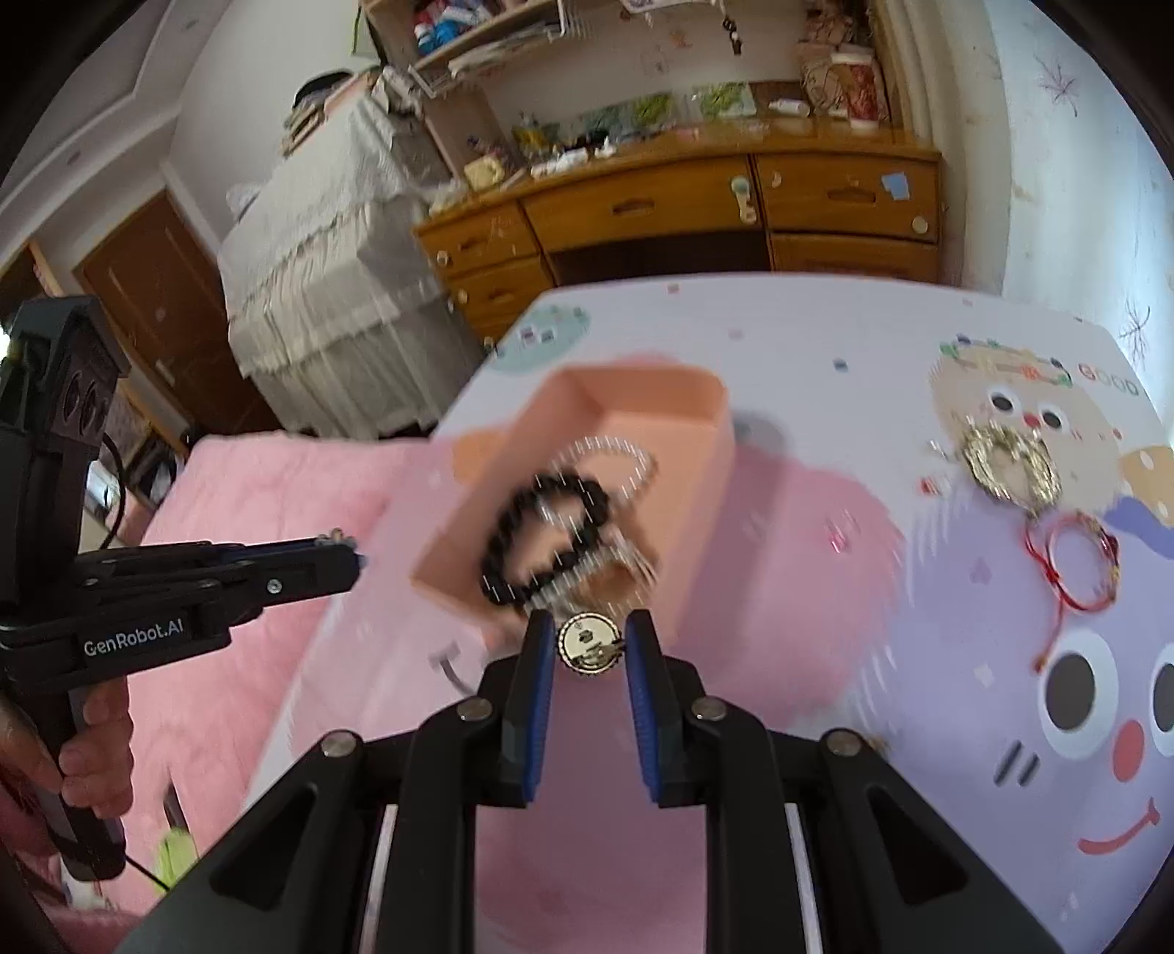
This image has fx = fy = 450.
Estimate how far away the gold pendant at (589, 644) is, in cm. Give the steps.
Real size ≈ 1.8 cm
Edge pixels: (578, 614), (600, 673)
Size in the image = √((600 - 578)² + (673 - 614)²) = 63 px
Distance = focal length × real size / size in the image = 450 × 1.8 / 63 = 12.9 cm
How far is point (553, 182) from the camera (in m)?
0.732
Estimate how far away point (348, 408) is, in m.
1.525
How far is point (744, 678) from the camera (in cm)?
18.4
